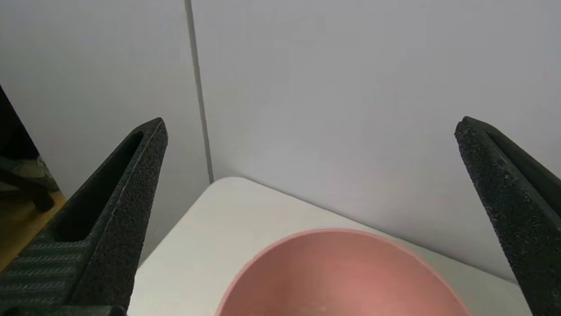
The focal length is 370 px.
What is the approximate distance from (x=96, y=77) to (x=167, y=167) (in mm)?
125

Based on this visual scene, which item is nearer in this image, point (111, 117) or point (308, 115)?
point (308, 115)

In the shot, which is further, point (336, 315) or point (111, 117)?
point (111, 117)

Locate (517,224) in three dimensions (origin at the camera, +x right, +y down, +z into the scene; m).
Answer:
(0.056, 0.016, 0.086)

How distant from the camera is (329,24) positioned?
23.2 centimetres

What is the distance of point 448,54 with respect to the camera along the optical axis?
212 millimetres

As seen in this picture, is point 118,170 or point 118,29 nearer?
point 118,170

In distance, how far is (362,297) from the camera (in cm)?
26.4

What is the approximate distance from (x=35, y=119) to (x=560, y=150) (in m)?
0.60

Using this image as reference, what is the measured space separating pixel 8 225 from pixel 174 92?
1175 mm

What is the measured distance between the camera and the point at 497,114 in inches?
8.81

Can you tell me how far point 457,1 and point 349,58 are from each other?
0.07 metres

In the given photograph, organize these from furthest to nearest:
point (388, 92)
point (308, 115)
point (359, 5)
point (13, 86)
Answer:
point (13, 86), point (308, 115), point (388, 92), point (359, 5)

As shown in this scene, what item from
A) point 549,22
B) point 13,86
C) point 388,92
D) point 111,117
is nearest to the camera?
point 549,22

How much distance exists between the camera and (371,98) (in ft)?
0.84

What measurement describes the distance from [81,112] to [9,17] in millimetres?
120

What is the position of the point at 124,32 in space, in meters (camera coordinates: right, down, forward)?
(-0.138, -0.110, 0.317)

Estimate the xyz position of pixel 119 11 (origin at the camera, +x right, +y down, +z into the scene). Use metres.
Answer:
(-0.136, -0.123, 0.301)

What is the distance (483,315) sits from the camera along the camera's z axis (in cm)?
29.3

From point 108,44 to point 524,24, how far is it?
32.8cm

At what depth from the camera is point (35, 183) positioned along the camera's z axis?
1235 millimetres

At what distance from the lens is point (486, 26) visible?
0.636ft

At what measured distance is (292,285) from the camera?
258mm
